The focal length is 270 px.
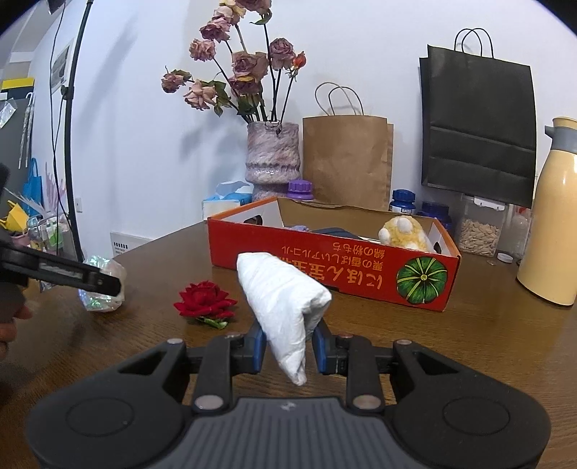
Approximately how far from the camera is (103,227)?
1.123 metres

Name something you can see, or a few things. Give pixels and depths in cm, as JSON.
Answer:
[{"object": "open orange box", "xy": [324, 267], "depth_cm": 31.3}, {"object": "folded white cloth", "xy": [284, 302], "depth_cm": 11.4}]

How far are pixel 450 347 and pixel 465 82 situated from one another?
0.514 m

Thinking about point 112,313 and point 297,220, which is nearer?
point 112,313

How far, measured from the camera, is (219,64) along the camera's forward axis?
63.6 centimetres

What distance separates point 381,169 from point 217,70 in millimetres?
583

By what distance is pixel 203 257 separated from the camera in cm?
41.5

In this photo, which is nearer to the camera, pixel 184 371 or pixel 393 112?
pixel 184 371

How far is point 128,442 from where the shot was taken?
37 mm

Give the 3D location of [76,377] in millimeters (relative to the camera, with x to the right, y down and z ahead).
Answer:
(-178, 98, 155)

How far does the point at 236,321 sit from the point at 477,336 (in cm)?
25.7

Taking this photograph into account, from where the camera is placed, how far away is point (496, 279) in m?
0.365

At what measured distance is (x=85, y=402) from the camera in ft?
0.143

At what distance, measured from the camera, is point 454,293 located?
0.321 m

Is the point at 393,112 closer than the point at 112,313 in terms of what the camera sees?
No

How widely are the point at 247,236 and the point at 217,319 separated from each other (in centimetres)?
13.0

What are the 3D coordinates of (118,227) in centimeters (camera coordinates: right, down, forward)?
(-79.9, -15.4, 106.5)

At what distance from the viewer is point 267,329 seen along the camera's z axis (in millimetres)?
115
